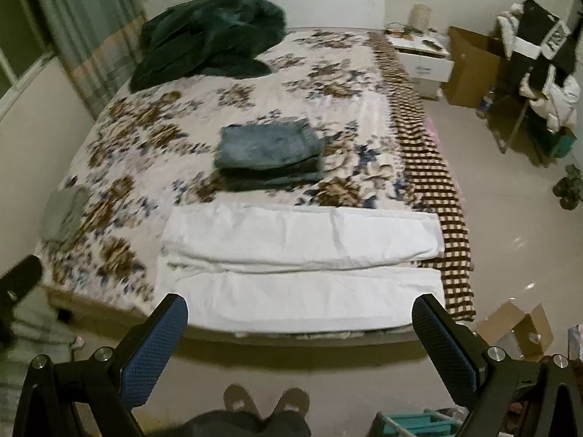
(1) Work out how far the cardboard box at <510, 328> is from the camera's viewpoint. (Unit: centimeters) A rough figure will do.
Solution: Around 92 cm.
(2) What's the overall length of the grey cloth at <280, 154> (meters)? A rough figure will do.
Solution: Around 0.33 m.
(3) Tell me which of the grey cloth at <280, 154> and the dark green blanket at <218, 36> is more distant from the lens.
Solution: The dark green blanket.
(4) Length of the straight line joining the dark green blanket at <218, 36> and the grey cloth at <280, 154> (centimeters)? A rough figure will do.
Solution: Around 95 cm.
